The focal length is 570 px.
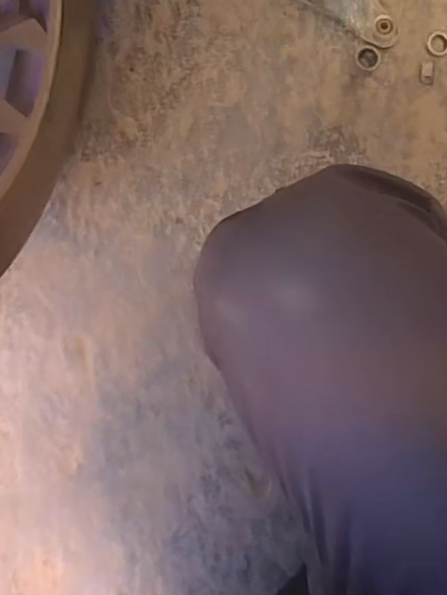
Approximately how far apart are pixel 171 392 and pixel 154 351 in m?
0.04

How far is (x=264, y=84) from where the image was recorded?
1.875ft

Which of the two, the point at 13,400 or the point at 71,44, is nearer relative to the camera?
the point at 71,44

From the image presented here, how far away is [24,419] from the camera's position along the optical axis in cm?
62.0

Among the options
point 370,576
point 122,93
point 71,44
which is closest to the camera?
point 370,576

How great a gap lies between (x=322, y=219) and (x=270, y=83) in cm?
32.5

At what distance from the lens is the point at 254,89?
572mm

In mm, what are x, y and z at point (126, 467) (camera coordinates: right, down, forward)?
(-96, 165, 626)

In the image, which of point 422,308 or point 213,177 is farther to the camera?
point 213,177

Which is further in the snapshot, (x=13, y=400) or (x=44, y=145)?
(x=13, y=400)

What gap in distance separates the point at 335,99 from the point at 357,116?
1.20 inches

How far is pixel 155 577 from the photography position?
64.4cm

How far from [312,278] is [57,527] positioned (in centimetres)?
46.6

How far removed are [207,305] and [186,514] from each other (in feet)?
1.23

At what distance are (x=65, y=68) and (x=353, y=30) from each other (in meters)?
0.29

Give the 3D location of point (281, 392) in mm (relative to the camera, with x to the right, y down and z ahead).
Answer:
(30, 45, 300)

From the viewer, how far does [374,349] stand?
284 millimetres

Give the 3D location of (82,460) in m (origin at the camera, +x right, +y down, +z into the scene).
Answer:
(-0.139, 0.157, 0.625)

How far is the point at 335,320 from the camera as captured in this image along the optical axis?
287 mm

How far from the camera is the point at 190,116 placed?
0.57 meters

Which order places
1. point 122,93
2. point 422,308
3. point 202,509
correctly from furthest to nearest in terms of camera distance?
1. point 202,509
2. point 122,93
3. point 422,308

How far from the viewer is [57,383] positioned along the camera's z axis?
61.6 cm

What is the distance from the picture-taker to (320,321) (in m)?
0.29
